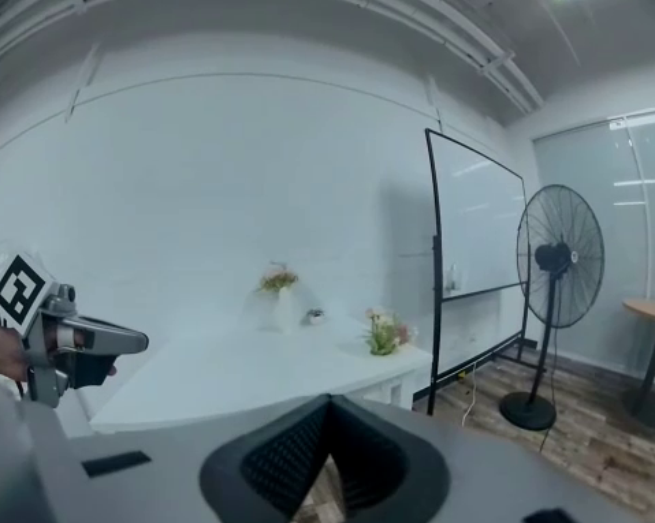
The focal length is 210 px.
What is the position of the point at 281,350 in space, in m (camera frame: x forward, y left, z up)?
(0.662, 0.165, -0.306)

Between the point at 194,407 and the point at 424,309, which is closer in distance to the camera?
the point at 194,407

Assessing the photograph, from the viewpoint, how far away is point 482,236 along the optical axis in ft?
3.515

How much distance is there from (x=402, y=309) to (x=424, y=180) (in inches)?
34.95

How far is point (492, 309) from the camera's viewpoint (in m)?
1.591

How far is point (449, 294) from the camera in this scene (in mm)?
943

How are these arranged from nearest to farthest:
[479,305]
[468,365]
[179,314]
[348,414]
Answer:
1. [348,414]
2. [179,314]
3. [468,365]
4. [479,305]

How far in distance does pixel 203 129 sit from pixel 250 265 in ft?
2.395

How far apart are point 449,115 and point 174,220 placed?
7.110 ft

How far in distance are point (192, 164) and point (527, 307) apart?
2554 millimetres

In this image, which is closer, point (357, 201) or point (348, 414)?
point (348, 414)

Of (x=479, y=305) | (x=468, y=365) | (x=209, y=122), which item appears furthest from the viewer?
(x=479, y=305)

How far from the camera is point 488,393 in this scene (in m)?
1.121

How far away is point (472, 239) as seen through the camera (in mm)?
1032

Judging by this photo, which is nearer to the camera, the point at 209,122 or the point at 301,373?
the point at 301,373

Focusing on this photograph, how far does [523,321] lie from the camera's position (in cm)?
134.5

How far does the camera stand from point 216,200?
883 millimetres

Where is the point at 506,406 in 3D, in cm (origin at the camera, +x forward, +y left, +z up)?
(91.0, -124.6, -95.4)

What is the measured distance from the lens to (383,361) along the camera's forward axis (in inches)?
20.66

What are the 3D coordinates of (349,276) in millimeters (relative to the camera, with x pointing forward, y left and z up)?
(1084, -116, -79)

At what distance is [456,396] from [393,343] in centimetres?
127.0

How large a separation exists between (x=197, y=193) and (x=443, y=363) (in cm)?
192.6

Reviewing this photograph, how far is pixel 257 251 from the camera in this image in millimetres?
935
